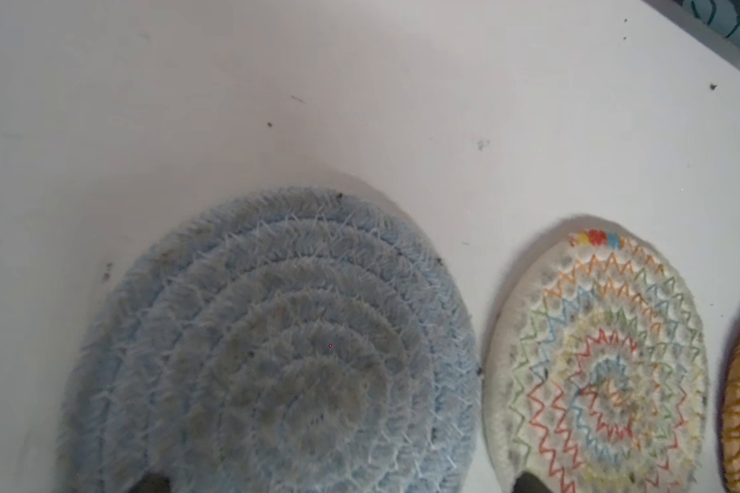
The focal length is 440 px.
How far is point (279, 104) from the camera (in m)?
0.117
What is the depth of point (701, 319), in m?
0.182
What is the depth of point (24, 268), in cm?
9.2
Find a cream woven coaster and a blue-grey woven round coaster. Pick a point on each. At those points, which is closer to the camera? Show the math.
Cream woven coaster: pixel (594, 383), depth ≈ 14.9 cm
Blue-grey woven round coaster: pixel (274, 376), depth ≈ 10.7 cm
Comparison: 10.7 < 14.9
Closer to the camera: blue-grey woven round coaster
